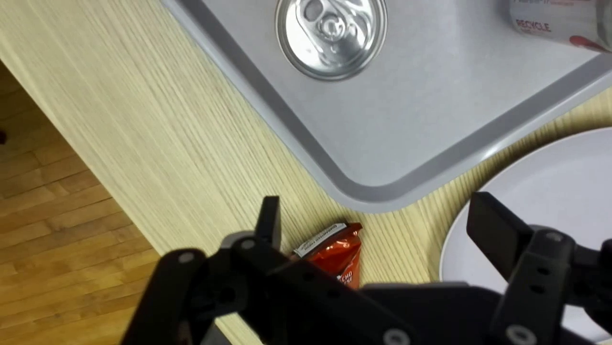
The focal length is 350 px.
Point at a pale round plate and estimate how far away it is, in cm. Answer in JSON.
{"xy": [553, 187], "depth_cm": 31.9}
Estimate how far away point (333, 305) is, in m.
0.08
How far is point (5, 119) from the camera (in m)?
1.09
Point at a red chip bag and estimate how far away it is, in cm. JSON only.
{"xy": [332, 249], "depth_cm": 31.9}
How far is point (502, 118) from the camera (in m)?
0.29
